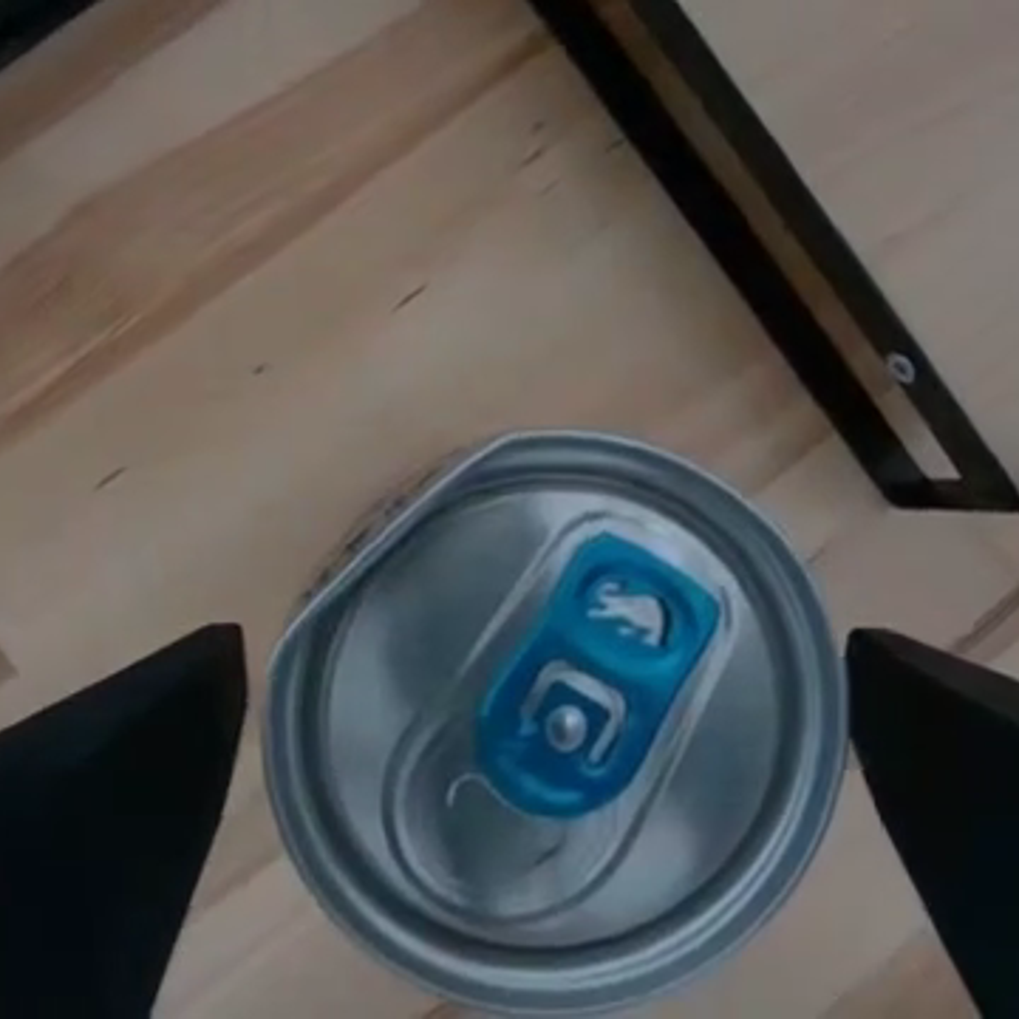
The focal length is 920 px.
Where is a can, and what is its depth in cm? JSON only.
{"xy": [553, 748], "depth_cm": 8.0}
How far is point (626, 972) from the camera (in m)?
0.082
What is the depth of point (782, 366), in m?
0.217
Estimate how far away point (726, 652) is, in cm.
8.3
